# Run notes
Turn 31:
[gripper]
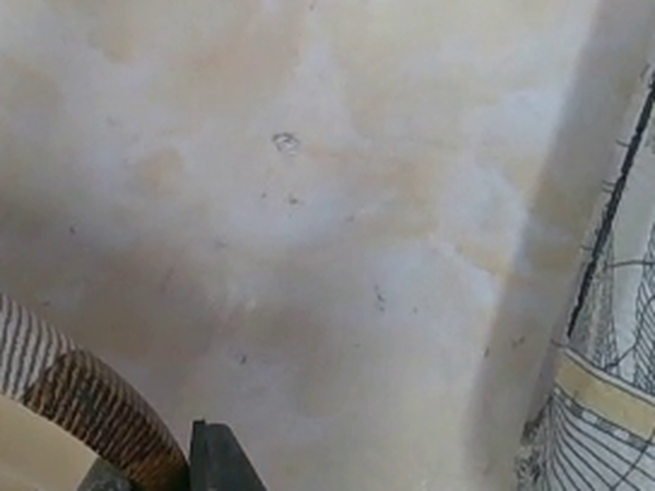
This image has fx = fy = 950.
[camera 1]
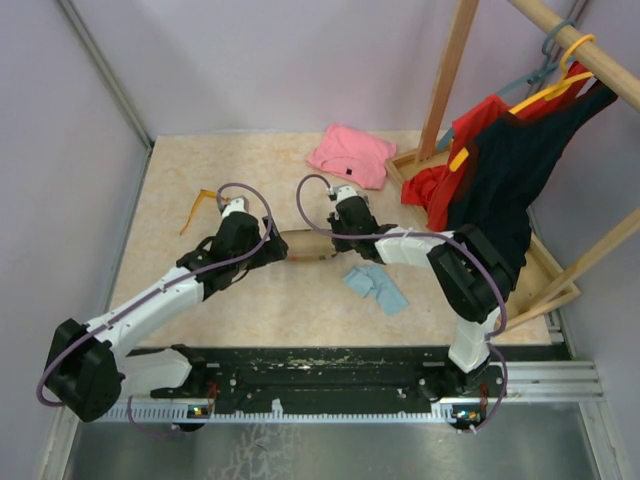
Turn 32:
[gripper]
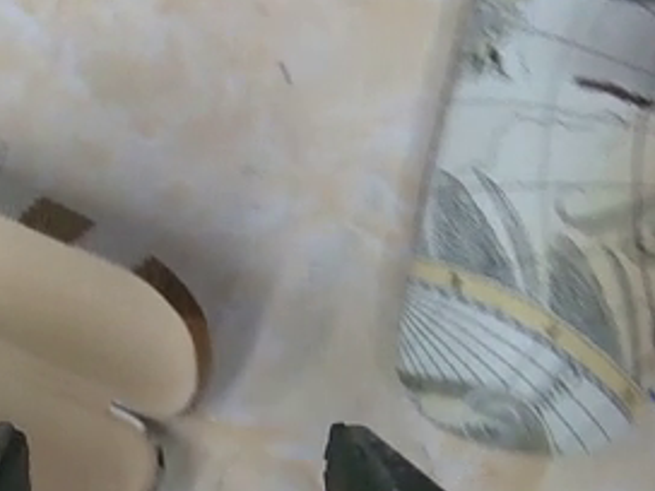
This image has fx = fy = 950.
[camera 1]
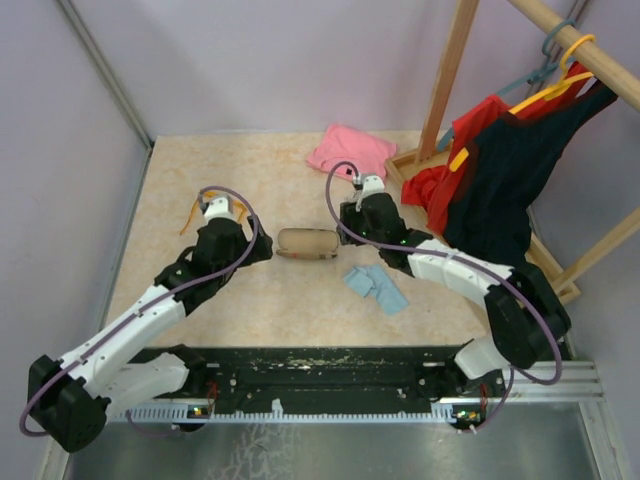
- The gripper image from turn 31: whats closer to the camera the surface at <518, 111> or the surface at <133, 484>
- the surface at <133, 484>
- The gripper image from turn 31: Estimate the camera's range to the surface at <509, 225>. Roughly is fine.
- 7 inches
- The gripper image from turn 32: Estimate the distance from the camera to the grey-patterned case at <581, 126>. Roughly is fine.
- 9 inches
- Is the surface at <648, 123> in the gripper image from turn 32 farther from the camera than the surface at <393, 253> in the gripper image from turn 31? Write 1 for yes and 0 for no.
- 1
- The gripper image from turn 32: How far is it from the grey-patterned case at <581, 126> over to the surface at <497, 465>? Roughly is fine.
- 3 inches
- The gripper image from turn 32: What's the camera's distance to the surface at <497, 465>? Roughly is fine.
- 10 inches
